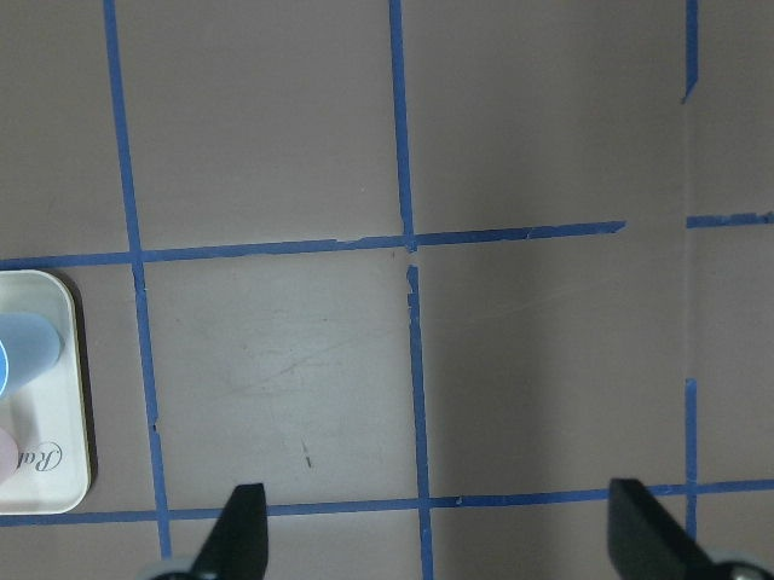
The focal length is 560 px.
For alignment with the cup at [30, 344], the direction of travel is left.
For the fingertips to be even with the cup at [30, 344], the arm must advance 309 millimetres.
